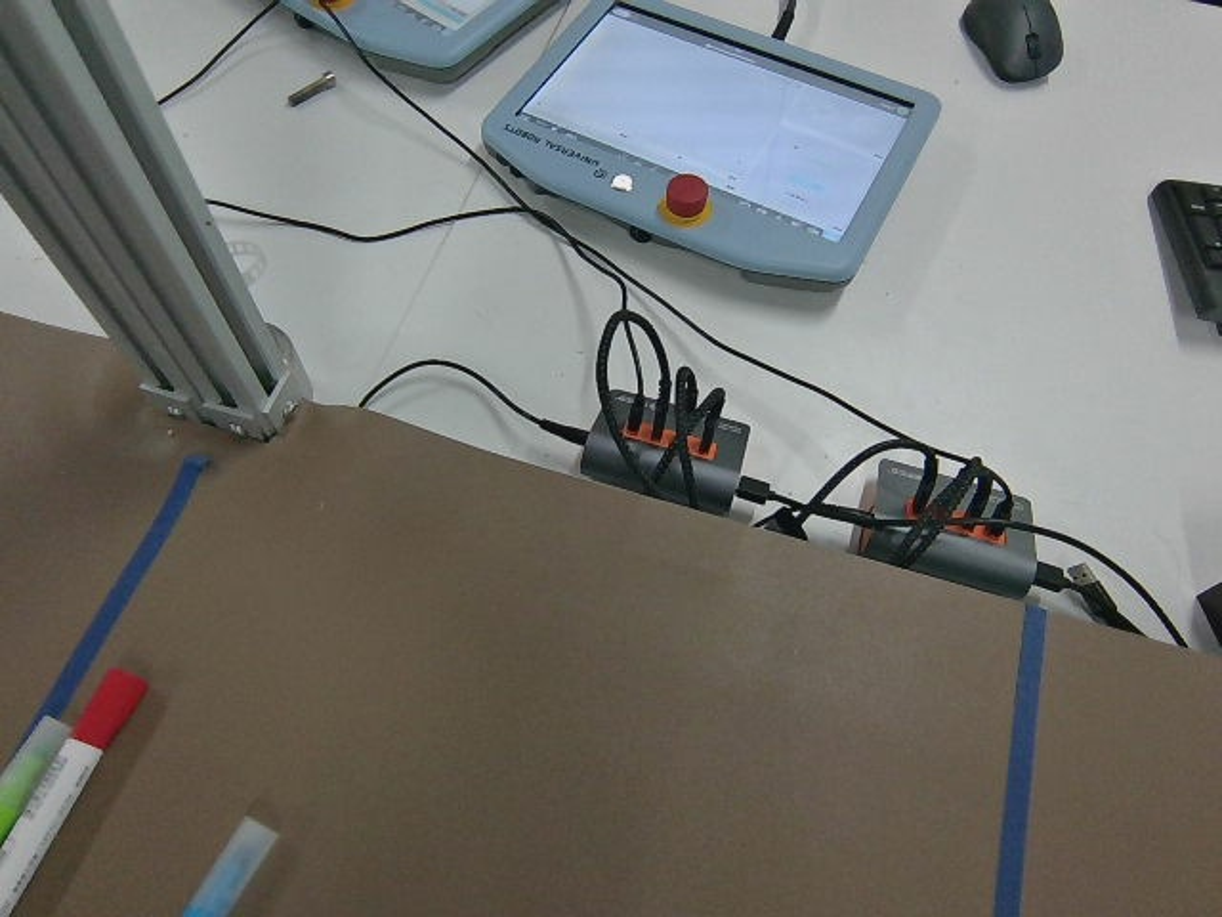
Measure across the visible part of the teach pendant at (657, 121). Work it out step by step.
Real size ~ 29.8 cm
Edges: (524, 75), (892, 203)
Size in the image = sqrt((892 - 524)**2 + (203 - 75)**2) = 390 px
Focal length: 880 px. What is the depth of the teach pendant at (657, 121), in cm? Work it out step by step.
Distance from the camera = focal length * real size / size in the image = 880 * 29.8 / 390 = 67.2 cm
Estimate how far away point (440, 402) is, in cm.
58.1
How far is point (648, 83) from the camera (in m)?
0.69
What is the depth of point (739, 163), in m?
0.65
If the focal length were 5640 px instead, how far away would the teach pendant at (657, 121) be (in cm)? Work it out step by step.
Distance from the camera = focal length * real size / size in the image = 5640 * 29.8 / 390 = 431.0 cm
